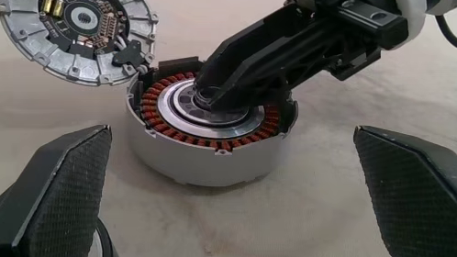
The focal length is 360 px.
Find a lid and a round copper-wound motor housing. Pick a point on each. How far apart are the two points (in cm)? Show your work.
Lid: pixel (72, 13), depth ≈ 17.7 cm
Round copper-wound motor housing: pixel (195, 146), depth ≈ 15.9 cm
Gap in the image plane ≈ 8.7 cm
Depth gap = 17.7 - 15.9 = 1.8 cm
Distance = √(gap in the image plane² + depth gap²) = √(8.7² + 1.8²) = 8.9 cm
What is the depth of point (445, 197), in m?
0.065
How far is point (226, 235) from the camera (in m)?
0.154
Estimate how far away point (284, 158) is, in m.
0.197
